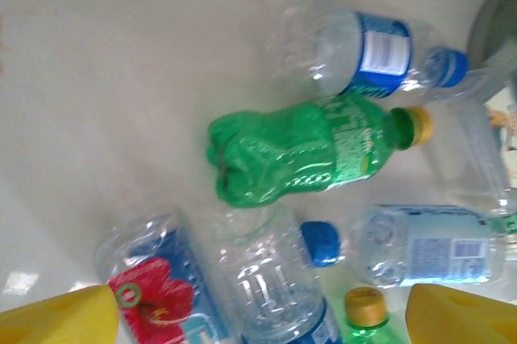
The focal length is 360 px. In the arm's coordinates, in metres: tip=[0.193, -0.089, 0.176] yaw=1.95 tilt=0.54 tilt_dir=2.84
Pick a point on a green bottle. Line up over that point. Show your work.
Green bottle: at (308, 155)
Where the gripper would land: (186, 223)
Offset right in the picture ≈ 0.069 m
Offset up in the picture ≈ 0.039 m
Picture right, in the arm's axes = (cos(yaw), sin(yaw)) = (cos(1.95), sin(1.95)) = (-0.370, 0.929)
Picture up, in the arm's axes = (-sin(yaw), cos(yaw)) = (-0.929, -0.370)
Move = offset right × picture right + offset up × picture up = 0.069 × (-0.370, 0.929) + 0.039 × (-0.929, -0.370) = (-0.062, 0.050) m
Target = tip + move = (0.193, -0.089) + (-0.062, 0.050) = (0.131, -0.039) m
Distance to move = √((-0.062)² + 0.050²) = 0.080 m
Already lined up (within 0.02 m)? 0.080 ≥ 0.02, so no
